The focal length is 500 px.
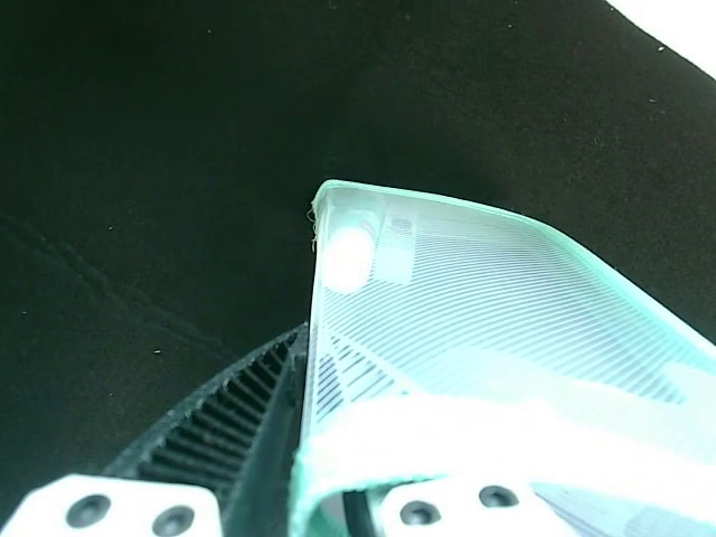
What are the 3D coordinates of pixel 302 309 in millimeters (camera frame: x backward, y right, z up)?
(-248, -27, -22)

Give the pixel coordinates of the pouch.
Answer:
[481, 324]

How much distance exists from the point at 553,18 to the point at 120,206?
234mm

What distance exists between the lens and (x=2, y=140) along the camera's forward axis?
0.23 m

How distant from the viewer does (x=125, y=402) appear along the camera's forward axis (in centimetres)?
24.0

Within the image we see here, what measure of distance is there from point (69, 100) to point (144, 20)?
5.0cm

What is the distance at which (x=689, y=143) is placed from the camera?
26.7 centimetres

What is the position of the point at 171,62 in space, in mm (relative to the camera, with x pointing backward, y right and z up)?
(-237, -87, 95)

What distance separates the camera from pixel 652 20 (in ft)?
0.83

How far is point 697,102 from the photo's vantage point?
0.27 metres

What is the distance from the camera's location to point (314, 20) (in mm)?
244

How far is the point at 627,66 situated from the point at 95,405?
313mm

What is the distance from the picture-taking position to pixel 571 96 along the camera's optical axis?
259 mm

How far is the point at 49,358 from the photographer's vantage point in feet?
0.78

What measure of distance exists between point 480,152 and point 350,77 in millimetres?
74
